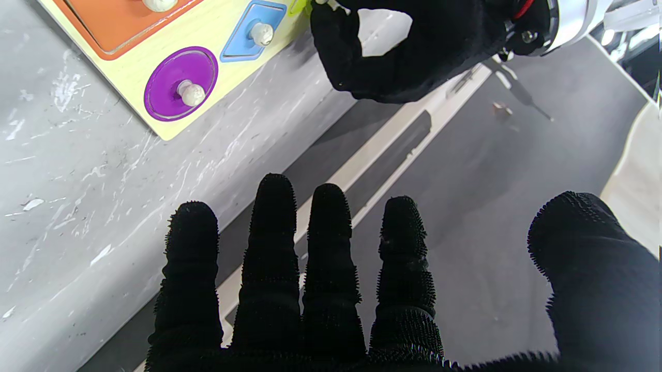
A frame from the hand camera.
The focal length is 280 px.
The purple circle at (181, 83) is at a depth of 15.7 centimeters.
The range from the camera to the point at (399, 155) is 60.4 centimeters.
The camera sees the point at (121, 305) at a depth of 33.7 centimeters.
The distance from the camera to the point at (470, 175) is 63.6 centimeters.
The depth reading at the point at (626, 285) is 6.1 centimeters.
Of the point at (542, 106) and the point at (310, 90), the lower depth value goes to the point at (310, 90).
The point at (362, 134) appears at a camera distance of 59.3 centimeters.
